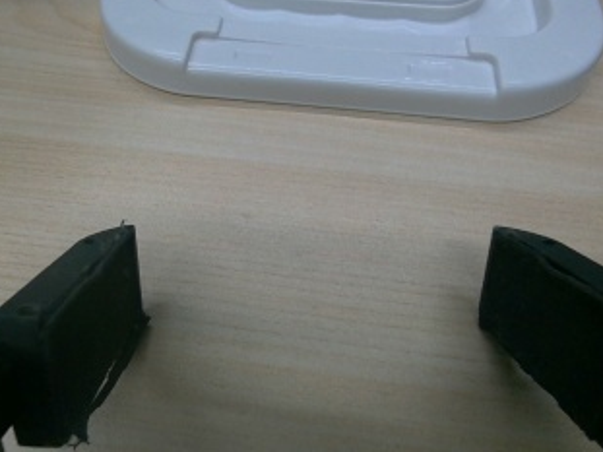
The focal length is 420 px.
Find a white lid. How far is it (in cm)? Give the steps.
Location: (483, 53)
Edge pixels: (111, 53), (600, 53)
Span in the image = 600 - 111 = 489 px
Actual span ≈ 15.1 cm
Distance from the camera = focal length * actual span / span in the image = 420 * 15.1 / 489 = 13.0 cm
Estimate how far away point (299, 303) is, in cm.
10.1
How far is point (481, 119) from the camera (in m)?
0.128
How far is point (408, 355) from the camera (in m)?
0.095
